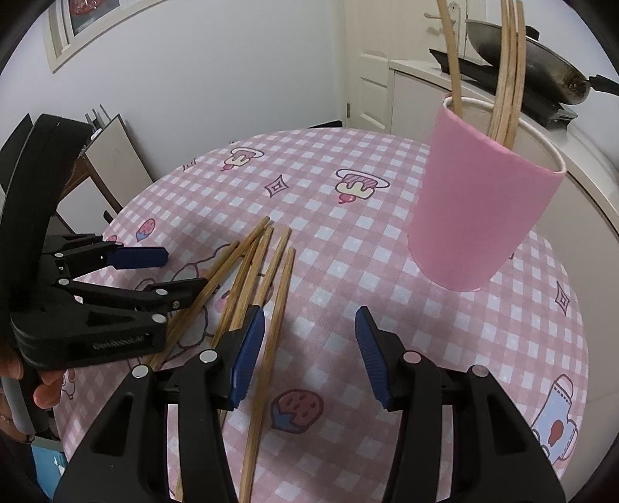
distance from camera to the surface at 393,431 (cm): 10.0
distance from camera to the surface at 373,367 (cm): 8.5
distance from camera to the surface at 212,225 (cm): 20.7
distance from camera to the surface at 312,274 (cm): 16.7
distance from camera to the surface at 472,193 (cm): 9.1
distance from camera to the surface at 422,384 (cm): 6.1
